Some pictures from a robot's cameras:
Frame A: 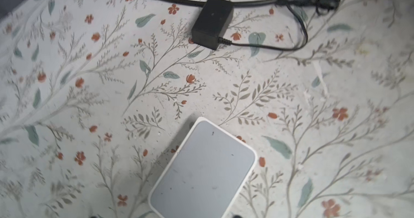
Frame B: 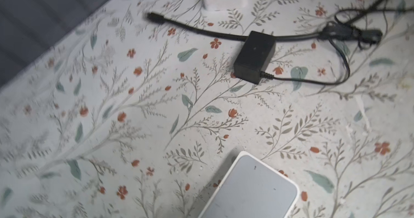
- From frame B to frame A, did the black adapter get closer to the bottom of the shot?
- No.
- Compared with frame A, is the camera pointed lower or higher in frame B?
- Higher.
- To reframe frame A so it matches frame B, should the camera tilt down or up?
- Up.
